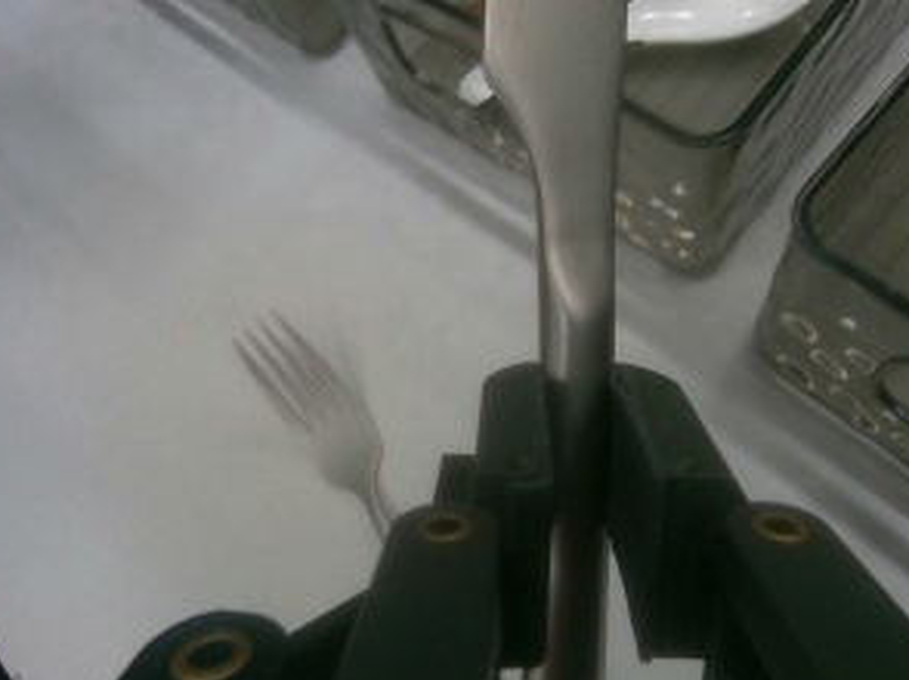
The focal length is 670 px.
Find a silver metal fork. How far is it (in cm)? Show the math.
Location: (316, 400)
Edges: (308, 439), (363, 399)
Size in the image = sqrt((363 - 308)**2 + (439 - 399)**2) = 68 px
Real size ~ 2.3 cm
Depth = focal length * real size / size in the image = 670 * 2.3 / 68 = 22.7 cm
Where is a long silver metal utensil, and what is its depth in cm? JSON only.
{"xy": [554, 38], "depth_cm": 8.2}
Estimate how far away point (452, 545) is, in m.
0.062
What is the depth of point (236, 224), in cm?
26.2
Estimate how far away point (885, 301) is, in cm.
12.6
